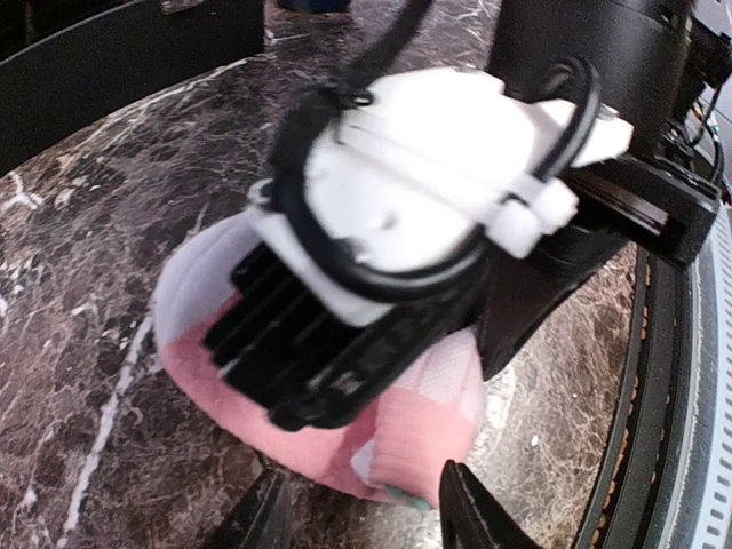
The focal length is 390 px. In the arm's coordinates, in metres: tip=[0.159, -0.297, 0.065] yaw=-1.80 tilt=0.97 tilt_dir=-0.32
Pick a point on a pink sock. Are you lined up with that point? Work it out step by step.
Pink sock: pixel (390, 456)
Going straight down, the gripper lands at: (346, 484)
Error right in the image ≈ 0.012 m
Error up in the image ≈ 0.008 m
Image right, in the arm's axes = (cos(yaw), sin(yaw)) = (cos(-1.80), sin(-1.80)) = (-0.227, -0.974)
Image up, in the arm's axes = (-sin(yaw), cos(yaw)) = (0.974, -0.227)
Move = error right × image right + error up × image up = 0.012 × (-0.227, -0.974) + 0.008 × (0.974, -0.227) = (0.005, -0.014) m
Goal = tip + move = (0.159, -0.297) + (0.005, -0.014) = (0.164, -0.311) m
Length of the move = √(0.005² + (-0.014)²) = 0.015 m
Lined up (within 0.02 m)? 0.015 < 0.02, so yes
